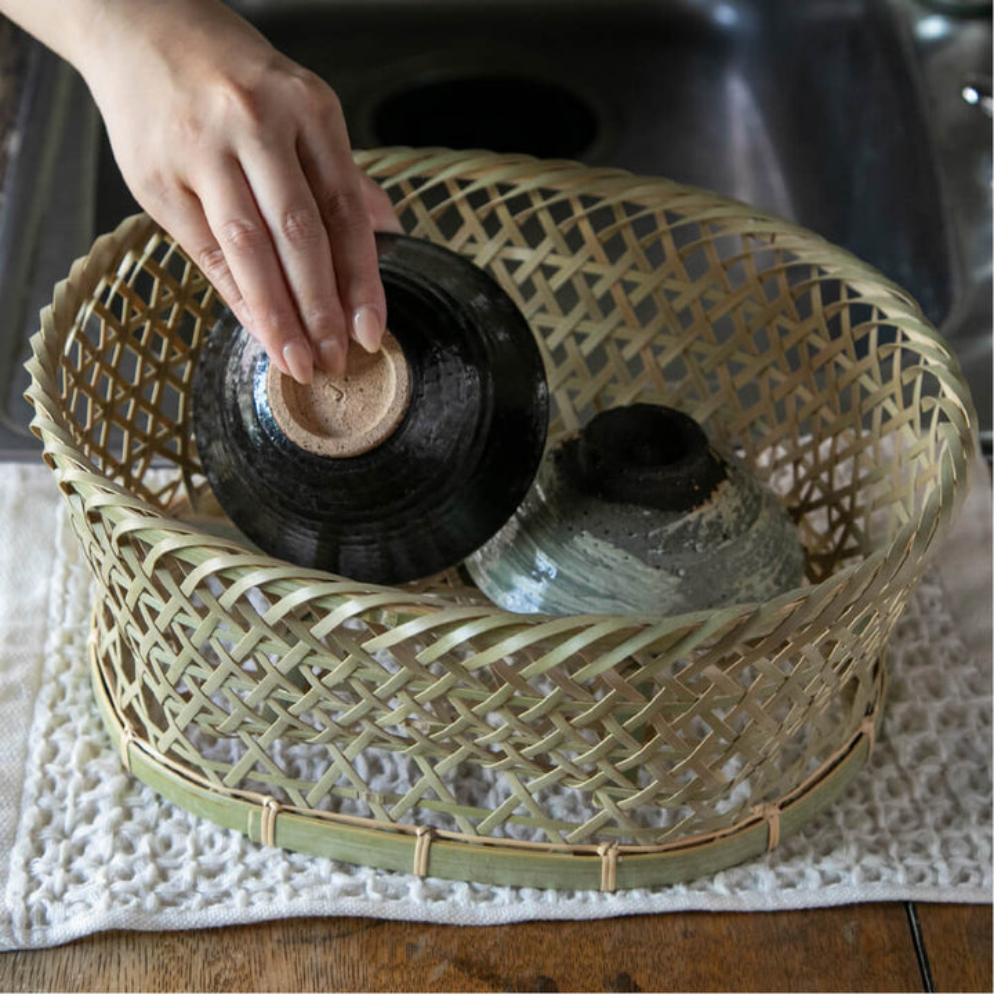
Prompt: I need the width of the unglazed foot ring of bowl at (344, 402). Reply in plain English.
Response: I'd say 51mm.

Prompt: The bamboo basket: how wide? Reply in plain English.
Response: Somewhere near 329mm.

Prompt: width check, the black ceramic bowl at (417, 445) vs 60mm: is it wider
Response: yes

